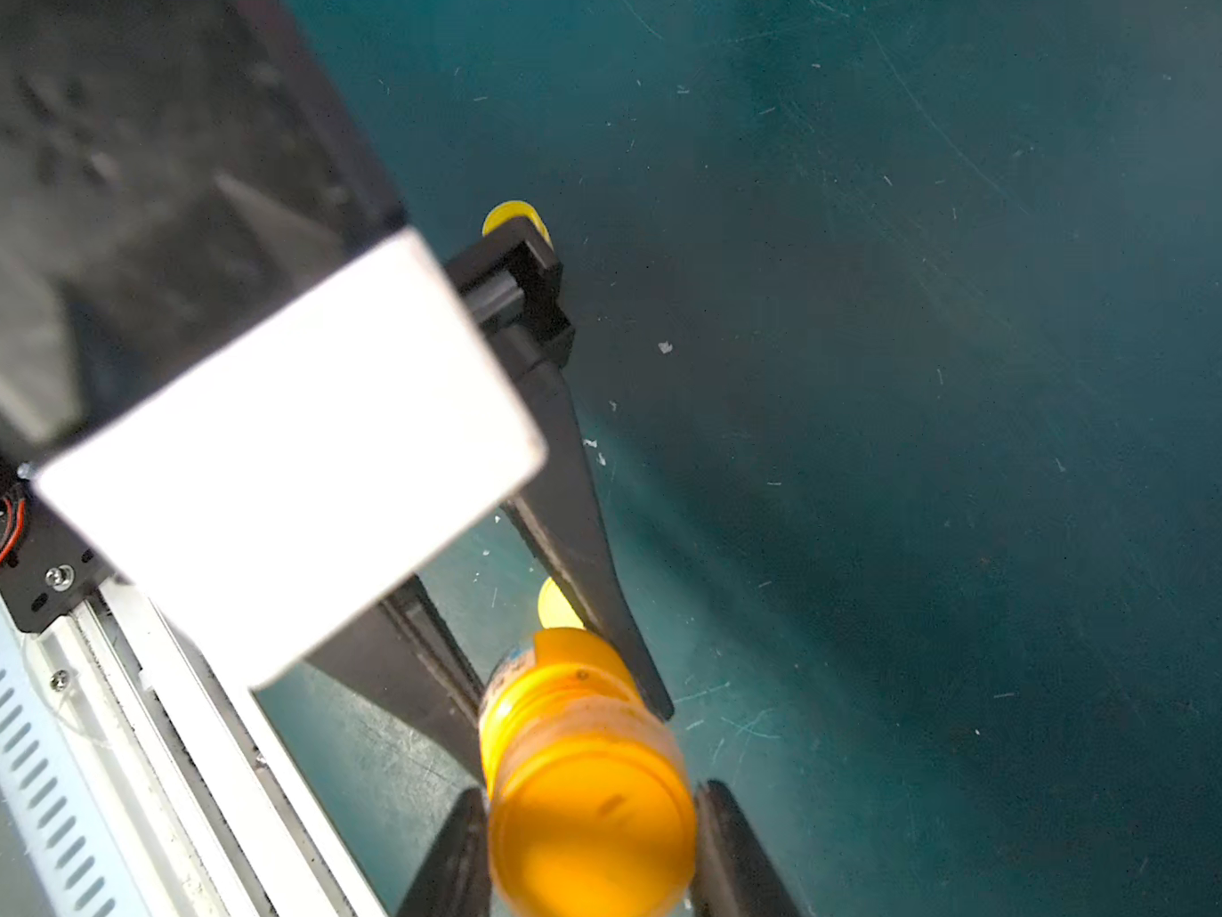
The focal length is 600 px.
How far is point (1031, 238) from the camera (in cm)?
29.1
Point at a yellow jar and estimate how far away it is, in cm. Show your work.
Location: (594, 823)
Opposite edges: (487, 793), (686, 776)
Size in the image = √((686 - 487)² + (793 - 776)²) = 200 px
True size ≈ 2.9 cm
Depth = focal length × true size / size in the image = 600 × 2.9 / 200 = 8.7 cm
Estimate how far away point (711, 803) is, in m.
0.09
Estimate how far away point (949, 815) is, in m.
0.24
